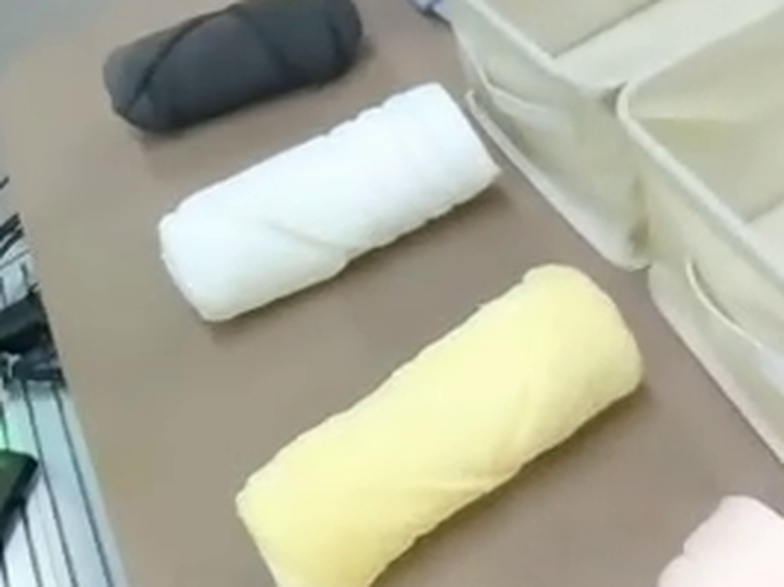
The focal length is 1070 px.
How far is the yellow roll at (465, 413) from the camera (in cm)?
54.0
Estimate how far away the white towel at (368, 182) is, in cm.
67.8
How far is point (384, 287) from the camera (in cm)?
68.4
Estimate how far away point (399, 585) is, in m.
0.558
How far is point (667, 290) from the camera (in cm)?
56.4
